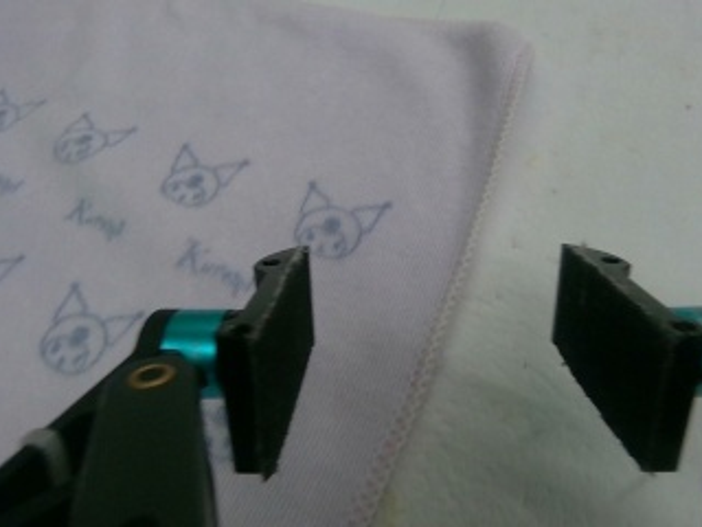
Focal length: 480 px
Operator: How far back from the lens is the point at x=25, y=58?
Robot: 23.1 centimetres
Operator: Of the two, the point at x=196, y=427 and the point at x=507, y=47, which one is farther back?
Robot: the point at x=507, y=47
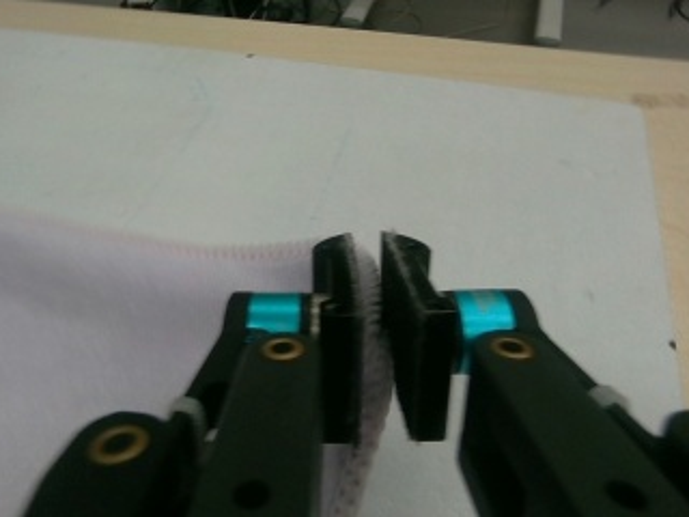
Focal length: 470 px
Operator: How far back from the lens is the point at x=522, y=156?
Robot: 20.3 centimetres
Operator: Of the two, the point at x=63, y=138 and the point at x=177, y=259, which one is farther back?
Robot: the point at x=63, y=138
